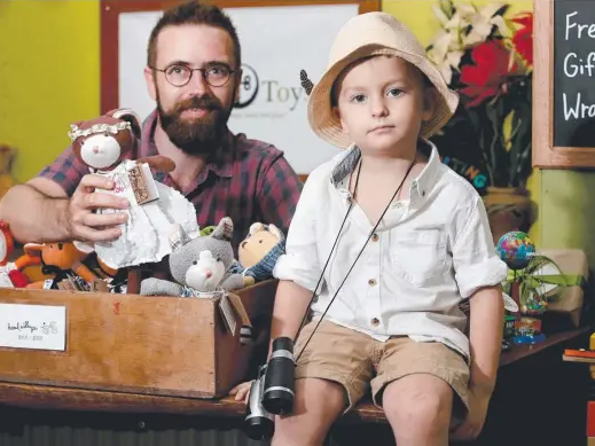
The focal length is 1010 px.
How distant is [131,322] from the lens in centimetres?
165

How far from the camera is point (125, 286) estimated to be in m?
1.85

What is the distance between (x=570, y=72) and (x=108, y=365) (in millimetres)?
1406

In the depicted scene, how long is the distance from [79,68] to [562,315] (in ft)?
5.36

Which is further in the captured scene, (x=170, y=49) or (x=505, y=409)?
(x=170, y=49)

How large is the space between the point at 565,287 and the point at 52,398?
116 cm

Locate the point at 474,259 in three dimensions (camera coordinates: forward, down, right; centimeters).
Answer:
(158, 6, 28)

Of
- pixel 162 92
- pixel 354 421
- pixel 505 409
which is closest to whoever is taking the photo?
pixel 354 421

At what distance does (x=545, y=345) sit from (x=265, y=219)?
0.70 meters

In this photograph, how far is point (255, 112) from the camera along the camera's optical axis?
2.91 m

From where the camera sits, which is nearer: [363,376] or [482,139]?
[363,376]

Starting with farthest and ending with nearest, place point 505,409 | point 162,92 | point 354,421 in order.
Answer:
point 162,92, point 505,409, point 354,421

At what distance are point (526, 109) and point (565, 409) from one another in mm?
900

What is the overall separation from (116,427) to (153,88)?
33.9 inches

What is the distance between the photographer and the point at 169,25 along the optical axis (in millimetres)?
2291

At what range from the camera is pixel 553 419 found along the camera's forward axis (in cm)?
203

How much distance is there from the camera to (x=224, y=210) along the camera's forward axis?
2.28 metres

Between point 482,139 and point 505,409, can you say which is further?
point 482,139

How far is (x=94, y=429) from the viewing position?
69.4 inches

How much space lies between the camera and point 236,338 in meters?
1.68

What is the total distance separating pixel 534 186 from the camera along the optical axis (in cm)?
269

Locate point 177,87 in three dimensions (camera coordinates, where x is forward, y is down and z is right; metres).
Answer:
(2.24, -0.30, -0.27)

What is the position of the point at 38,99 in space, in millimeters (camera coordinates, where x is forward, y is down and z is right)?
(3114, -382, -800)
